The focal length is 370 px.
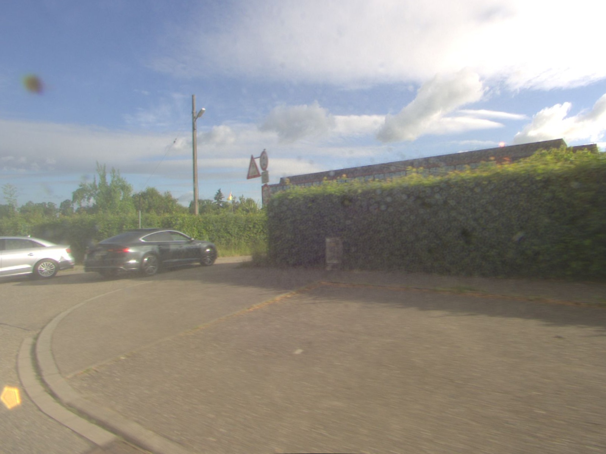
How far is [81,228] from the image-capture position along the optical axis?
57.7ft

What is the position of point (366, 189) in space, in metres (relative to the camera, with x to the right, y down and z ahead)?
(1.63, -0.91, 9.46)

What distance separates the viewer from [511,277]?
24.2ft

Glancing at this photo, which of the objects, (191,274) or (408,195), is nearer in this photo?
(408,195)

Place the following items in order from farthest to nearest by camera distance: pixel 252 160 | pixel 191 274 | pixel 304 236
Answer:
pixel 252 160
pixel 191 274
pixel 304 236

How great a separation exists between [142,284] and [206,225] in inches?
406

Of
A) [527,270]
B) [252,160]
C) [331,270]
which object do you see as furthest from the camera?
[252,160]

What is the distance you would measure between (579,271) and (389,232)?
3.78 m

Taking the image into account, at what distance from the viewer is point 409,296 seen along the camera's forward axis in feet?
21.3

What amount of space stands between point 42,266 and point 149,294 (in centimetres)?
660

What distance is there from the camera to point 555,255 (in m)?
6.97

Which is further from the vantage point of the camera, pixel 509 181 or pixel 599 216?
pixel 509 181

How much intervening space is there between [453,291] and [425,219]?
2.25m

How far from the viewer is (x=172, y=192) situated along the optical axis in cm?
3282

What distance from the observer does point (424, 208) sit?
8.43 meters

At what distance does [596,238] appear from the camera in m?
6.55

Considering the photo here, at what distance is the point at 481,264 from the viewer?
25.2 feet

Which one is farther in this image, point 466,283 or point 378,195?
point 378,195

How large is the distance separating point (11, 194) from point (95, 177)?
1122 centimetres

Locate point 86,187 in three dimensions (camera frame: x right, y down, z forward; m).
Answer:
(-14.92, -2.61, 26.20)

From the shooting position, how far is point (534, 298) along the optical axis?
5838 mm

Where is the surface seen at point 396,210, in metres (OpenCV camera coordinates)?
(2.23, -0.38, 8.78)

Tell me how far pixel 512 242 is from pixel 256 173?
7.69 metres
